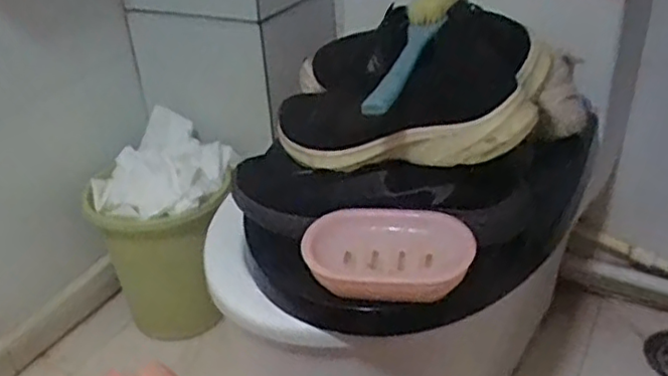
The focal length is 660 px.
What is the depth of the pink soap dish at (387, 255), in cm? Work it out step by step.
Edges: (300, 254), (476, 254)
Real size ≈ 15.7 cm
Size in pixels = 476 − 300 = 176 px
Depth = focal length × real size ÷ size in pixels = 660 × 15.7 ÷ 176 = 58.9 cm
